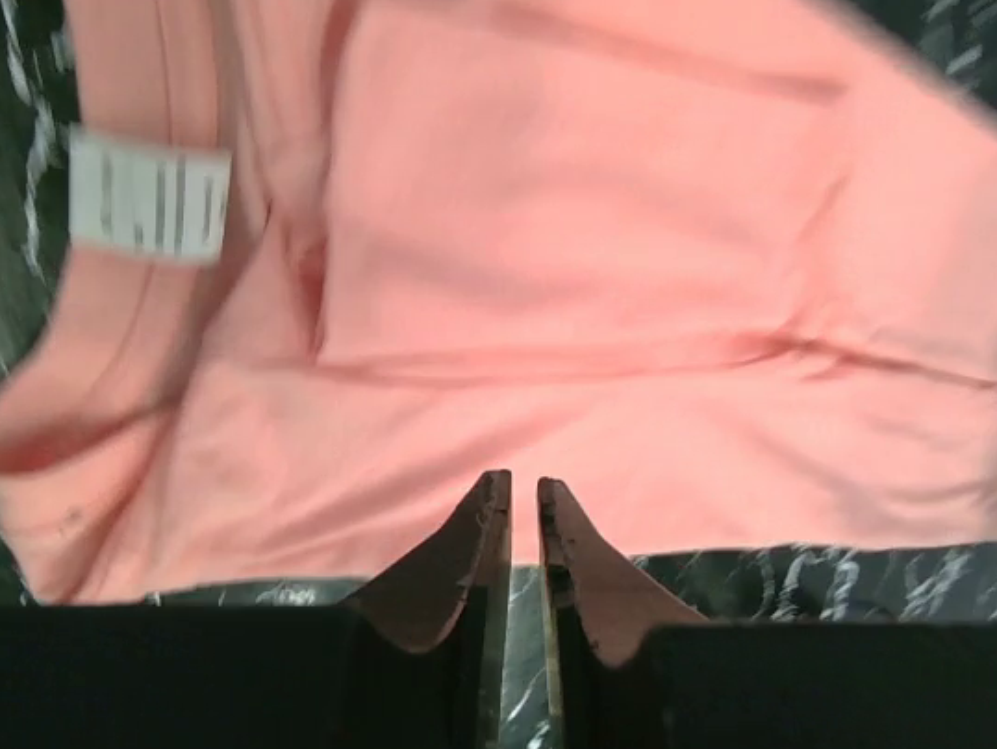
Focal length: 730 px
- Relative to the white neck label near (145, 201), is steering to the left a move toward or away from it?
- toward
- Would nudging the camera rightward bring the white neck label near (145, 201) closer to the middle of the view?
- no
